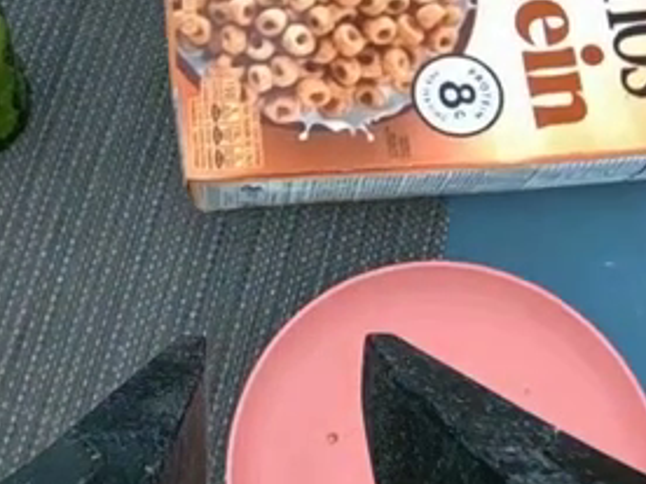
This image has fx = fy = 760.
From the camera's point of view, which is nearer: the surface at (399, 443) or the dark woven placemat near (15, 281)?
the surface at (399, 443)
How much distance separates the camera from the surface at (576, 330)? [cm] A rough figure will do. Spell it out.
thirty-seven centimetres
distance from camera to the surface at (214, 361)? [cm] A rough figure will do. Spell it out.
thirty-seven centimetres
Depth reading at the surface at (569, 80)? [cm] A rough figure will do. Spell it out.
thirty-seven centimetres
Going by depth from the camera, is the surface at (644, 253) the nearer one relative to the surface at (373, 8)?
no
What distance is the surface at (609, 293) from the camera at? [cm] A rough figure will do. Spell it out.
forty centimetres
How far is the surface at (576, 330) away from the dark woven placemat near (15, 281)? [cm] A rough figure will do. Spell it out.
twenty-eight centimetres
